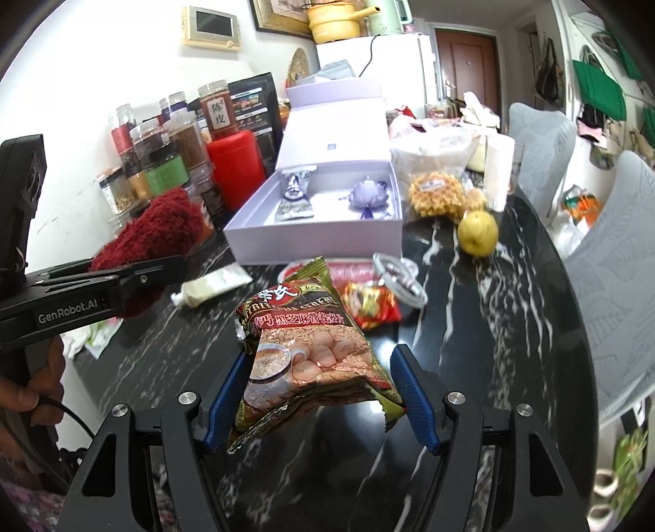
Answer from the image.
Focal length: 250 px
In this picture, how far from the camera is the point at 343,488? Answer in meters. 0.129
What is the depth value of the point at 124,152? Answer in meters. 0.337
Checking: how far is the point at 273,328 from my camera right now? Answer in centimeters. 9.8
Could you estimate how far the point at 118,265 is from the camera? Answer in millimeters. 115
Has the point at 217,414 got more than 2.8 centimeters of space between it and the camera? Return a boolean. true
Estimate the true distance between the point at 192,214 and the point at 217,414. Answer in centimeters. 14.2
